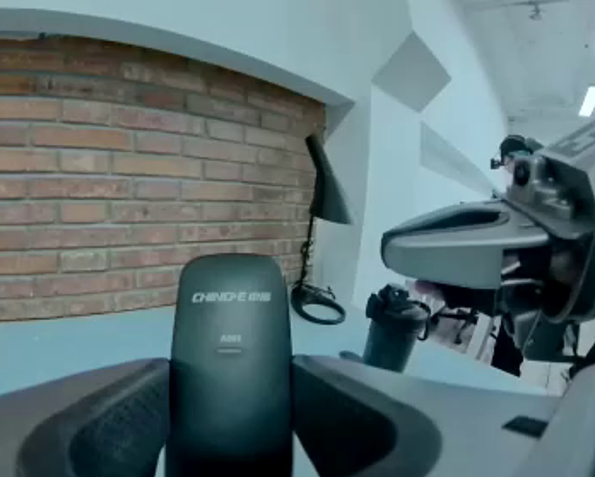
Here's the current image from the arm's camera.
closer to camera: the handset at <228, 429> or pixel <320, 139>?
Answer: handset at <228, 429>
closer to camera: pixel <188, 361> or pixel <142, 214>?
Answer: pixel <188, 361>
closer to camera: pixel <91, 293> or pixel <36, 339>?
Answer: pixel <36, 339>
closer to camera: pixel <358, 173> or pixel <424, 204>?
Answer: pixel <358, 173>
